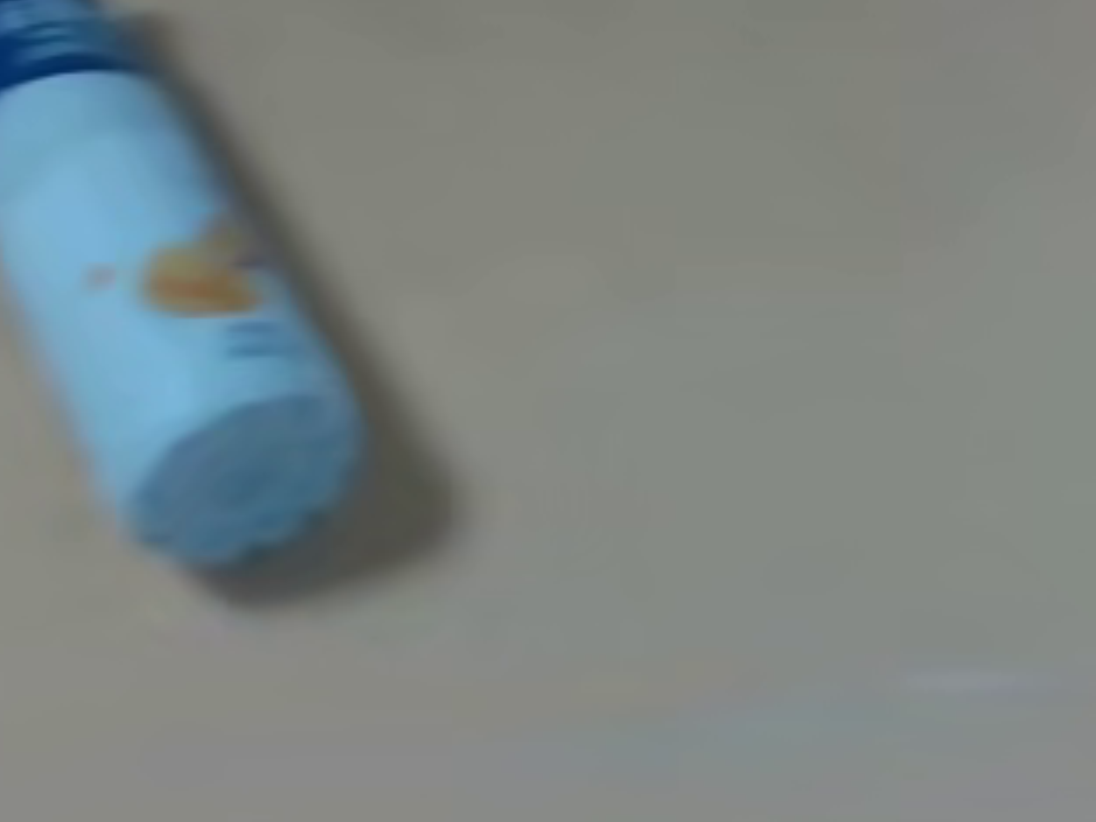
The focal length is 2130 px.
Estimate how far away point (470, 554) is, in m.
0.45
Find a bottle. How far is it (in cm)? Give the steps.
Position in the image: (204, 393)
Opposite edges: (0, 274), (217, 166)
Apparent size = sqrt((217 - 0)**2 + (274 - 166)**2) = 242 px
Physical size ~ 5.0 cm
Depth = focal length * physical size / apparent size = 2130 * 5.0 / 242 = 44.0 cm
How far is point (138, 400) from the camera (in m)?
0.41
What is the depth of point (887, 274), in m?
0.49
